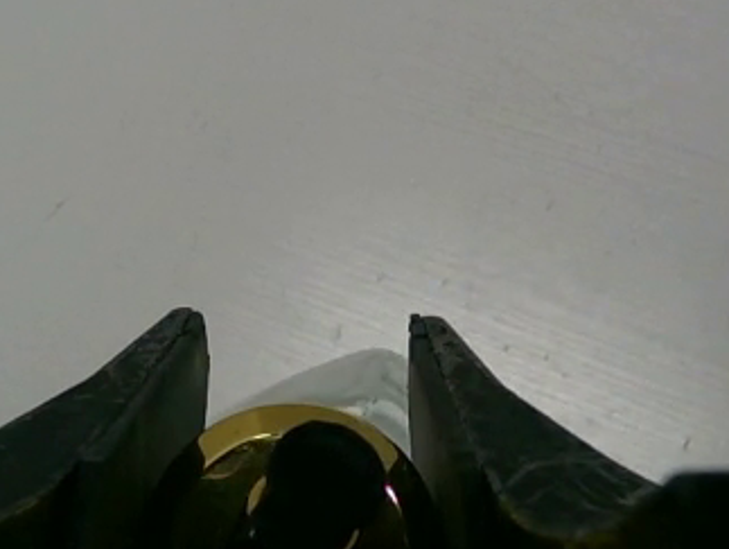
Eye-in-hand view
[request] How far would I have to move to get from the surface at [249, 16] to the surface at [619, 145] in a straight line in mm?
[reply] ~203 mm
[request] Tell me the distance from the viewpoint to the surface at [150, 62]. In mm, please.
[reply] ~459 mm
[request] Determine the distance from the surface at [64, 73] to the surface at [411, 71]. In mm, please.
[reply] ~183 mm
[request] For this image, determine the depth of the surface at [249, 16]. In mm, please.
[reply] ~465 mm
[request] Camera-to-surface at [619, 145] range in mm?
[reply] ~443 mm
[request] Looking at this photo, what's the depth of the surface at [188, 86] in mm?
[reply] ~455 mm
[request] depth from camera for the surface at [411, 71]
In mm, please.
[reply] ~455 mm
[request] the depth at the surface at [64, 73] in mm?
[reply] ~458 mm
